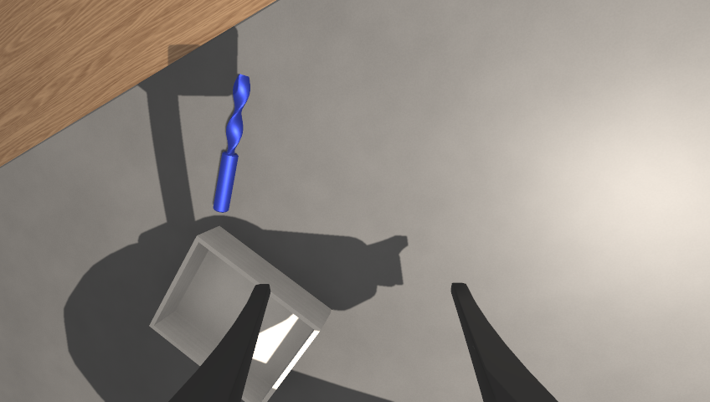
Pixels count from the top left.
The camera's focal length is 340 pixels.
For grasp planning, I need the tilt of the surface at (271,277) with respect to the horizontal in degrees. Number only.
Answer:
90
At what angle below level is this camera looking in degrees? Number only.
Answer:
73
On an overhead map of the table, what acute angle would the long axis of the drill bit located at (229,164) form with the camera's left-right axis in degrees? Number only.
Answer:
74
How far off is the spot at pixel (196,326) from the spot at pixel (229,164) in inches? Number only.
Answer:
4.6
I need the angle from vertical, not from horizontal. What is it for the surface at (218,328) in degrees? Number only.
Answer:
90
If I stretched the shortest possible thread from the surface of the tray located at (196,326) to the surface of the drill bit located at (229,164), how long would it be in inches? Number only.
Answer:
0.5
